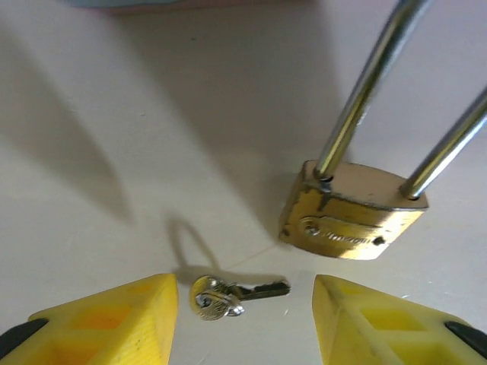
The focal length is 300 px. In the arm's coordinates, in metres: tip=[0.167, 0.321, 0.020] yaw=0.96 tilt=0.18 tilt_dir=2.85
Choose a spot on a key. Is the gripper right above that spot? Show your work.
Key: pixel (229, 293)
Going straight down, the gripper lands at: (247, 276)
Error right in the picture ≈ -0.006 m
Error up in the picture ≈ -0.007 m
Picture right, in the arm's axes = (cos(yaw), sin(yaw)) = (cos(0.96), sin(0.96)) = (0.574, 0.819)
Picture up, in the arm's axes = (-sin(yaw), cos(yaw)) = (-0.819, 0.574)
Move = error right × picture right + error up × picture up = -0.006 × (0.574, 0.819) + (-0.007) × (-0.819, 0.574) = (0.002, -0.009) m
New position = tip + move = (0.167, 0.321) + (0.002, -0.009) = (0.169, 0.312) m
Length of the move = √(0.002² + (-0.009)²) = 0.009 m
Lined up (within 0.02 m)? 0.009 < 0.02, so yes
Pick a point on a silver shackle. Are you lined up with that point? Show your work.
Silver shackle: pixel (365, 99)
Going straight down, the gripper lands at: (247, 276)
Error right in the picture ≈ 0.021 m
Error up in the picture ≈ 0.059 m
Picture right, in the arm's axes = (cos(yaw), sin(yaw)) = (cos(0.96), sin(0.96)) = (0.574, 0.819)
Picture up, in the arm's axes = (-sin(yaw), cos(yaw)) = (-0.819, 0.574)
Move = error right × picture right + error up × picture up = 0.021 × (0.574, 0.819) + 0.059 × (-0.819, 0.574) = (-0.036, 0.051) m
New position = tip + move = (0.167, 0.321) + (-0.036, 0.051) = (0.131, 0.372) m
Length of the move = √((-0.036)² + 0.051²) = 0.062 m
Lined up (within 0.02 m)? 0.062 ≥ 0.02, so no
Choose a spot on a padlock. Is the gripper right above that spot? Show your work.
Padlock: pixel (353, 220)
Going straight down, the gripper lands at: (247, 276)
Error right in the picture ≈ 0.026 m
Error up in the picture ≈ 0.031 m
Picture right, in the arm's axes = (cos(yaw), sin(yaw)) = (cos(0.96), sin(0.96)) = (0.574, 0.819)
Picture up, in the arm's axes = (-sin(yaw), cos(yaw)) = (-0.819, 0.574)
Move = error right × picture right + error up × picture up = 0.026 × (0.574, 0.819) + 0.031 × (-0.819, 0.574) = (-0.010, 0.039) m
New position = tip + move = (0.167, 0.321) + (-0.010, 0.039) = (0.157, 0.360) m
Length of the move = √((-0.010)² + 0.039²) = 0.040 m
Lined up (within 0.02 m)? 0.040 ≥ 0.02, so no
